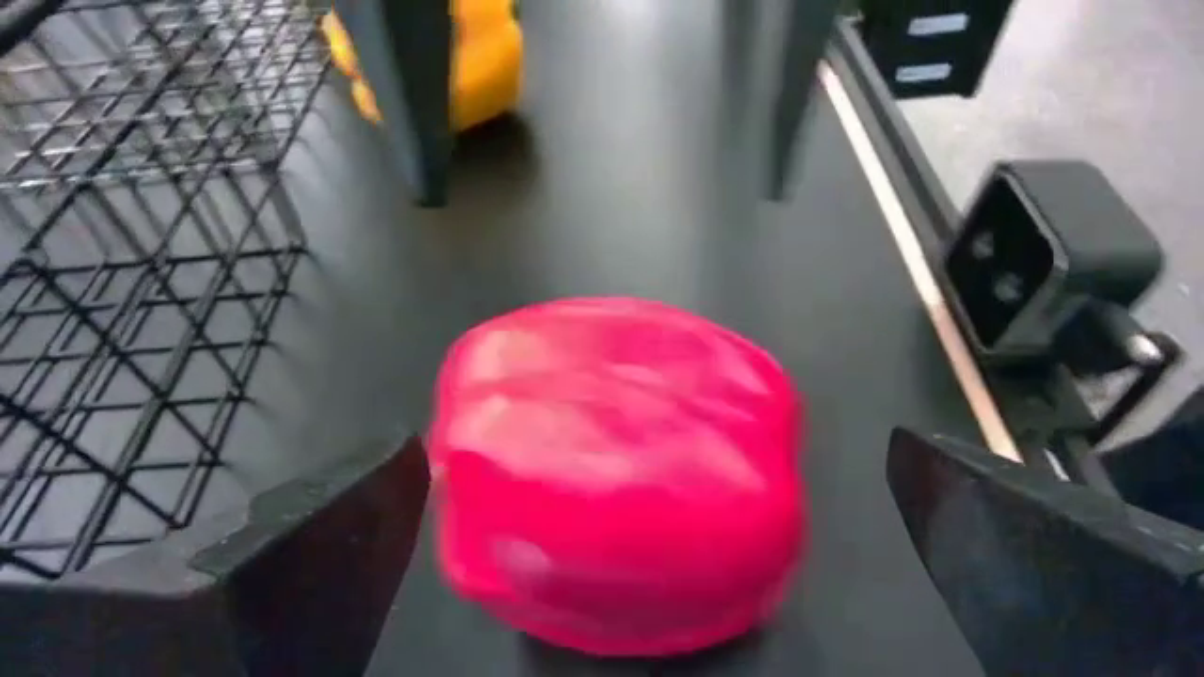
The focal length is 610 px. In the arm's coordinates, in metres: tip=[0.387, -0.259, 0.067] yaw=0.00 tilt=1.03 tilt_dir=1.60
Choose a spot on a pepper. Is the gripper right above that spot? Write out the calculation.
Pepper: pixel (614, 471)
Going straight down, the gripper lands at: (662, 462)
Gap right in the picture ≈ -0.009 m
Gap up in the picture ≈ -0.002 m
Picture right, in the arm's axes = (cos(yaw), sin(yaw)) = (cos(0.00), sin(0.00)) = (1.000, 0.000)
Picture up, in the arm's axes = (-sin(yaw), cos(yaw)) = (0.000, 1.000)
Move = gap right × picture right + gap up × picture up = -0.009 × (1.000, 0.000) + (-0.002) × (0.000, 1.000) = (-0.009, -0.002) m
Target = tip + move = (0.387, -0.259) + (-0.009, -0.002) = (0.378, -0.261) m
Length of the move = √((-0.009)² + (-0.002)²) = 0.009 m
Lined up (within 0.02 m)? 0.009 < 0.02, so yes
